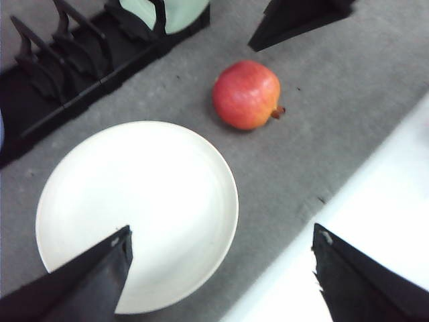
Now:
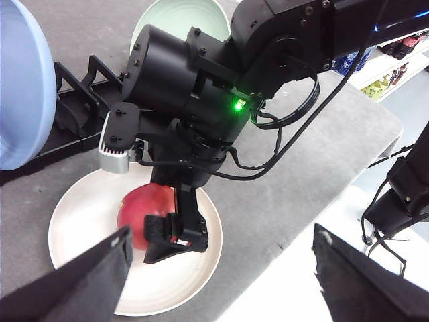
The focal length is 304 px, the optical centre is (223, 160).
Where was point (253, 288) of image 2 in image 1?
[284, 258]
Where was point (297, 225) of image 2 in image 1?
[347, 167]
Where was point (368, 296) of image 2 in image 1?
on the gripper
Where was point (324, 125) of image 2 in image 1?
[393, 8]
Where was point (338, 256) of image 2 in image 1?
on the gripper
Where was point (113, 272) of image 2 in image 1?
on the gripper
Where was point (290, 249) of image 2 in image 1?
[336, 200]
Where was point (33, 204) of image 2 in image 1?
[30, 190]
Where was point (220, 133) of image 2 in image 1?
moved
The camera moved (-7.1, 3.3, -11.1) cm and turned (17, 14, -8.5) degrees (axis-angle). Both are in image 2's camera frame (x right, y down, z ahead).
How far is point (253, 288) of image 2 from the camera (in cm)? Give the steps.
Same point in image 1: (284, 258)
Lens distortion: small
Without the rotation = (284, 258) rotated by (-17, -14, 8.5) degrees = (188, 373)
Shift in y = 373 - 288 = 85 px
Pixels from centre = 373 - 160 = 213 px
Depth = (focal length * move down - pixels from centre * move ahead) / shift = (304 * 3.3 - 213 * (-11.1)) / 85 = (1003.2 - (-2364.3)) / 85 = 3367.5 / 85 = 39.6 cm
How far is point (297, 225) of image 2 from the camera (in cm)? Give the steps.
Same point in image 1: (347, 167)
Lens distortion: small
Without the rotation = (347, 167) rotated by (-17, -14, 8.5) degrees = (262, 270)
Shift in y = 270 - 225 = 45 px
Pixels from centre = 270 - 160 = 110 px
Depth = (focal length * move down - pixels from centre * move ahead) / shift = (304 * 3.3 - 110 * (-11.1)) / 45 = (1003.2 - (-1221)) / 45 = 2224.2 / 45 = 49.4 cm
